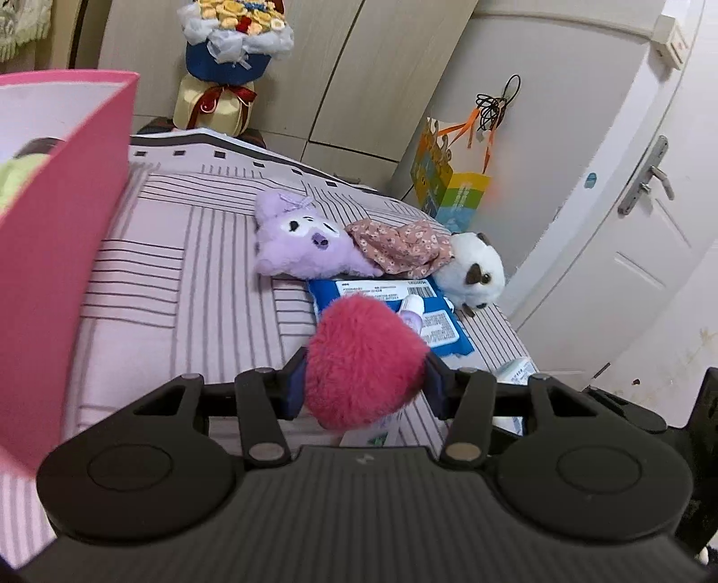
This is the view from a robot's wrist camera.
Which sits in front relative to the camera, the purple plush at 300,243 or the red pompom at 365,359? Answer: The red pompom.
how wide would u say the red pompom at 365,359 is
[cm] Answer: 4.8 cm.
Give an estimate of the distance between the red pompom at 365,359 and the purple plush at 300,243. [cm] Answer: 12.9 cm.
